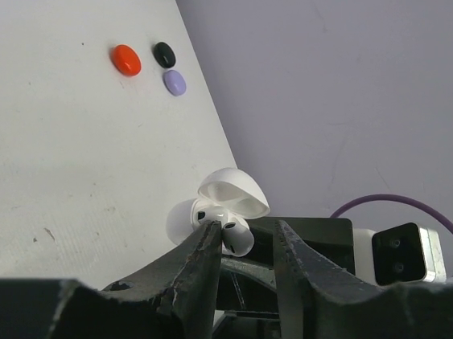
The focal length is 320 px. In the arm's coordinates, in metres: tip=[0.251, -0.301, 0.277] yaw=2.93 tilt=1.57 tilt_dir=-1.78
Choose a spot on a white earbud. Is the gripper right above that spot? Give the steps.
White earbud: at (238, 237)
Where the gripper would land: (228, 232)
Offset right in the picture ≈ 0.009 m
Offset up in the picture ≈ 0.002 m
Picture right, in the arm's axes = (cos(yaw), sin(yaw)) = (cos(2.93), sin(2.93)) = (-0.978, 0.210)
Picture up, in the arm's axes = (-sin(yaw), cos(yaw)) = (-0.210, -0.978)
Move = offset right × picture right + offset up × picture up = 0.009 × (-0.978, 0.210) + 0.002 × (-0.210, -0.978) = (-0.009, 0.000) m
Target = tip + move = (0.251, -0.301) + (-0.009, 0.000) = (0.242, -0.301) m
Distance to move = √((-0.009)² + 0.000²) = 0.009 m
Lined up (within 0.02 m)? 0.009 < 0.02, so yes
